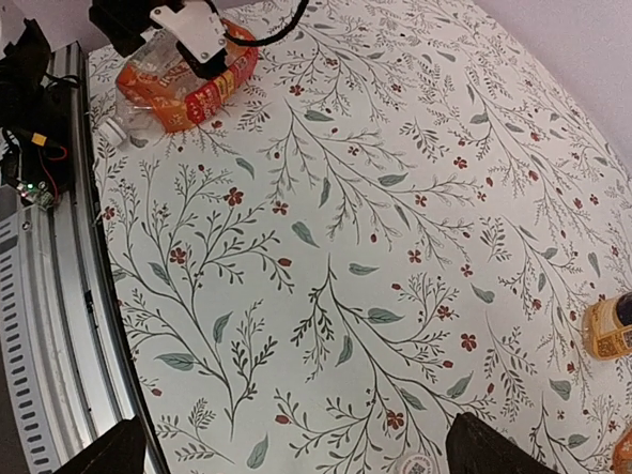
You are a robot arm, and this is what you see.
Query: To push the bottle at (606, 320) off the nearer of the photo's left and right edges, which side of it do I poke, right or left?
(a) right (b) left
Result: b
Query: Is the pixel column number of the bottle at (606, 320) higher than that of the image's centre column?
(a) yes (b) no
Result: a
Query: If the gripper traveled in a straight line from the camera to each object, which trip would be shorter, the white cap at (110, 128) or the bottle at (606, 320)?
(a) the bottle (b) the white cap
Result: a
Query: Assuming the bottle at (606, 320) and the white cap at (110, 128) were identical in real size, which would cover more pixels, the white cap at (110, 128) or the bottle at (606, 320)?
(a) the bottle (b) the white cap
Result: a
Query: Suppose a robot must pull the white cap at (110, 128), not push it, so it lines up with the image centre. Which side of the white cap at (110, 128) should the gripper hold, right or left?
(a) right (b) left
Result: a
